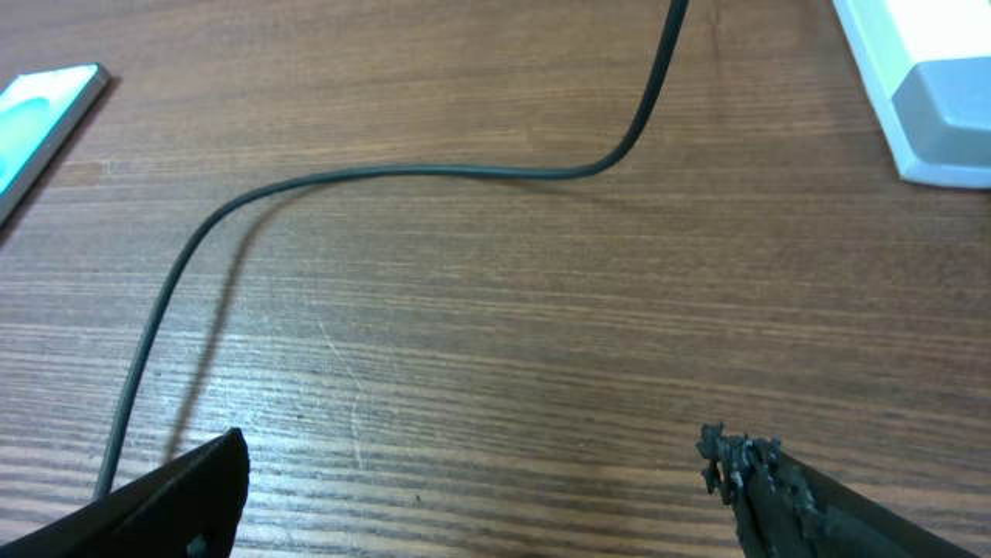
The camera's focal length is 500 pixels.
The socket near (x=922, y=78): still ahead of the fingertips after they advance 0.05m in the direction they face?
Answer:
Yes
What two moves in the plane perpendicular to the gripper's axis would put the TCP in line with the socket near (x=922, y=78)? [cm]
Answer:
Right by 13.4cm; up by 6.3cm
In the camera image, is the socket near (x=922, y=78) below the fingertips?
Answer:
No
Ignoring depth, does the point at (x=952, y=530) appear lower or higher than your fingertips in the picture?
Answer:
Lower
